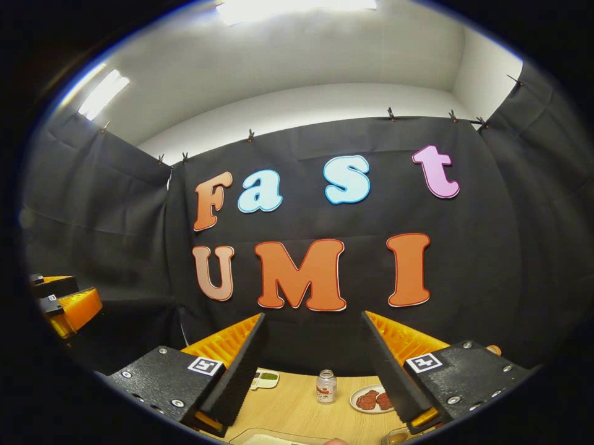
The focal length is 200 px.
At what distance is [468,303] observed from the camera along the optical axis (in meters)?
0.473

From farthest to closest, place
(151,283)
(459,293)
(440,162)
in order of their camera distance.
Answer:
(151,283), (440,162), (459,293)

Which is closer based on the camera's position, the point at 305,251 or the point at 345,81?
the point at 305,251

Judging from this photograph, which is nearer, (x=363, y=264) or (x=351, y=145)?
(x=363, y=264)

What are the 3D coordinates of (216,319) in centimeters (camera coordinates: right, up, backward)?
(-39.5, -51.7, -78.1)

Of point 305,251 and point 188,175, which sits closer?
point 305,251

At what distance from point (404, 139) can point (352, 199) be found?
1.374 feet

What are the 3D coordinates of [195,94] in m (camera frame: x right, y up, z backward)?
(-1.107, 1.520, -1.449)

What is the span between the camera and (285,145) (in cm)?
87.6

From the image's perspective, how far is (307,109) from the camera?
133.1 centimetres

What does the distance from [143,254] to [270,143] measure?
0.946 metres

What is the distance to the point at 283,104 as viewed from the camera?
1.399 metres

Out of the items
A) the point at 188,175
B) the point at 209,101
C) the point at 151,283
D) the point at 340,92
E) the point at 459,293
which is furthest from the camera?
the point at 209,101

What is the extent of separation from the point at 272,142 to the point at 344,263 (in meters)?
0.723

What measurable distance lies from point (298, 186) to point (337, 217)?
22.0cm

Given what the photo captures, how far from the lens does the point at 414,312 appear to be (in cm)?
55.1

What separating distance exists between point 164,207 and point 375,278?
1203 millimetres

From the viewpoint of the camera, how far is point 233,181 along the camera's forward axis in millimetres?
900

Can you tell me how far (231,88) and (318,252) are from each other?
1.998 metres

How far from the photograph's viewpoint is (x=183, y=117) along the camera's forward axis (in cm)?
171.7

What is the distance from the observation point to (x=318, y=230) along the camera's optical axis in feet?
2.356

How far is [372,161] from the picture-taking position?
28.30 inches

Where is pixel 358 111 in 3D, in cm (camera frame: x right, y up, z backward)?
(43.6, 93.8, -119.6)
